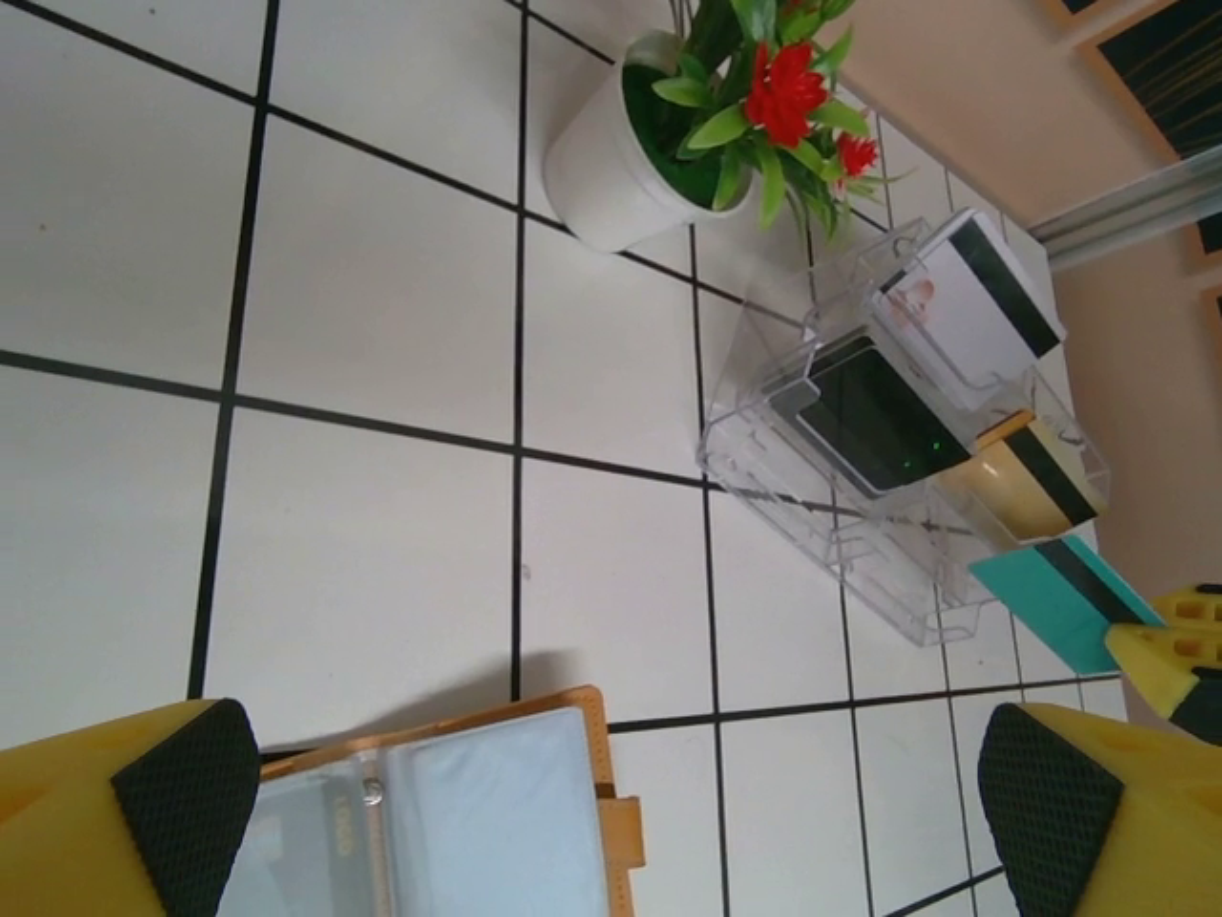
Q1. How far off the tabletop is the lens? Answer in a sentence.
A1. The camera is at 227 mm.

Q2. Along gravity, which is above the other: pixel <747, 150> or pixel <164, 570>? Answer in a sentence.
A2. Pixel <747, 150> is higher.

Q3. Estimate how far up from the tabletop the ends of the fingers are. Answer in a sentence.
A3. I'd estimate 152 mm.

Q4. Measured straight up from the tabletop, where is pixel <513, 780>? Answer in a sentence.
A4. It's 18 mm up.

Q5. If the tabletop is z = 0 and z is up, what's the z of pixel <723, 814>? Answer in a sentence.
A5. It's 0 mm up.

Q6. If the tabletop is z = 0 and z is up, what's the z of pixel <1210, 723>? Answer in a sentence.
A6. It's 135 mm up.

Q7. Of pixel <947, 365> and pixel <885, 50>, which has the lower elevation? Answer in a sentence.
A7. Pixel <885, 50> is lower.

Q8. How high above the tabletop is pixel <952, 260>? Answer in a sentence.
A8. Its height is 100 mm.

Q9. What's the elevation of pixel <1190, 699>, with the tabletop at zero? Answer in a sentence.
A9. Its height is 132 mm.

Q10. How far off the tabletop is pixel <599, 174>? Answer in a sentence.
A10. It's 34 mm up.

